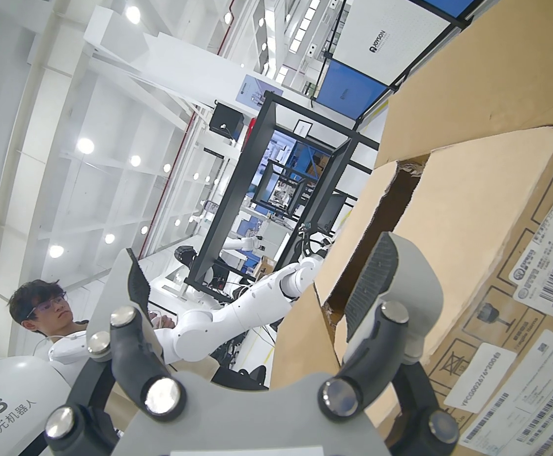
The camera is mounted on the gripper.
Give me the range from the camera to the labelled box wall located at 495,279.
~146 mm
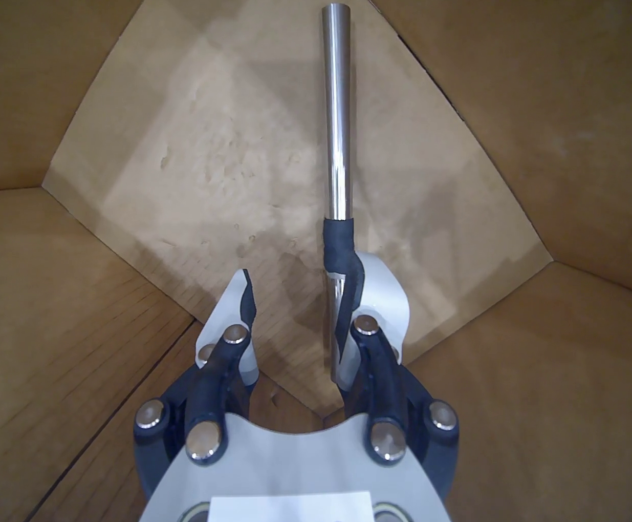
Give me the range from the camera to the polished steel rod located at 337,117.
~127 mm
